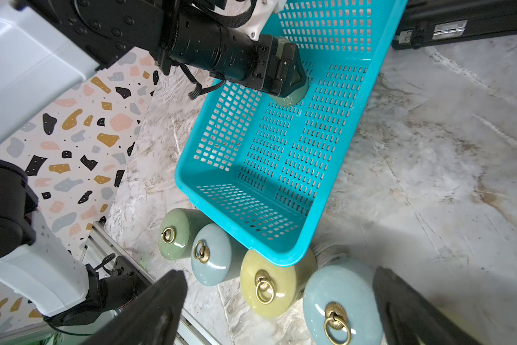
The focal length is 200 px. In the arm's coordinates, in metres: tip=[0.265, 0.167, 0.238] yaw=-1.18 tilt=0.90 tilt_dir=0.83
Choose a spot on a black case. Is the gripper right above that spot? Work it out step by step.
Black case: at (448, 15)
Spot straight below the gripper: (357, 253)
Gap right in the picture ≈ 0.148 m
Gap up in the picture ≈ 0.267 m
Picture right, in the arm's axes = (cos(yaw), sin(yaw)) = (cos(-1.18), sin(-1.18)) = (0.381, -0.925)
Picture up, in the arm's axes = (-sin(yaw), cos(yaw)) = (0.925, 0.381)
Move = gap right * picture right + gap up * picture up = 0.148 * (0.381, -0.925) + 0.267 * (0.925, 0.381) = (0.303, -0.035) m
Goal = tip + move = (0.265, 0.167) + (0.303, -0.035) = (0.568, 0.132) m
Distance to move = sqrt(0.303^2 + (-0.035)^2) = 0.305 m
Lined up (within 0.02 m)? 0.305 >= 0.02, so no
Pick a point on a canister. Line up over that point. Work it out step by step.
Canister: at (218, 252)
Spot straight below the gripper: (357, 253)
Gap right in the picture ≈ -0.172 m
Gap up in the picture ≈ 0.000 m
Picture right, in the arm's axes = (cos(yaw), sin(yaw)) = (cos(-1.18), sin(-1.18)) = (0.381, -0.925)
Picture up, in the arm's axes = (-sin(yaw), cos(yaw)) = (0.925, 0.381)
Move = gap right * picture right + gap up * picture up = -0.172 * (0.381, -0.925) + 0.000 * (0.925, 0.381) = (-0.066, 0.159) m
Goal = tip + move = (0.265, 0.167) + (-0.066, 0.159) = (0.199, 0.326) m
Distance to move = sqrt((-0.066)^2 + 0.159^2) = 0.172 m
Already lined up (within 0.02 m)? 0.172 >= 0.02, so no
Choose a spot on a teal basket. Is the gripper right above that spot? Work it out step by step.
Teal basket: at (260, 163)
Spot straight below the gripper: (357, 253)
Gap right in the picture ≈ -0.162 m
Gap up in the picture ≈ 0.147 m
Picture right, in the arm's axes = (cos(yaw), sin(yaw)) = (cos(-1.18), sin(-1.18)) = (0.381, -0.925)
Picture up, in the arm's axes = (-sin(yaw), cos(yaw)) = (0.925, 0.381)
Move = gap right * picture right + gap up * picture up = -0.162 * (0.381, -0.925) + 0.147 * (0.925, 0.381) = (0.074, 0.206) m
Goal = tip + move = (0.265, 0.167) + (0.074, 0.206) = (0.339, 0.373) m
Distance to move = sqrt(0.074^2 + 0.206^2) = 0.219 m
Lined up (within 0.02 m)? 0.219 >= 0.02, so no
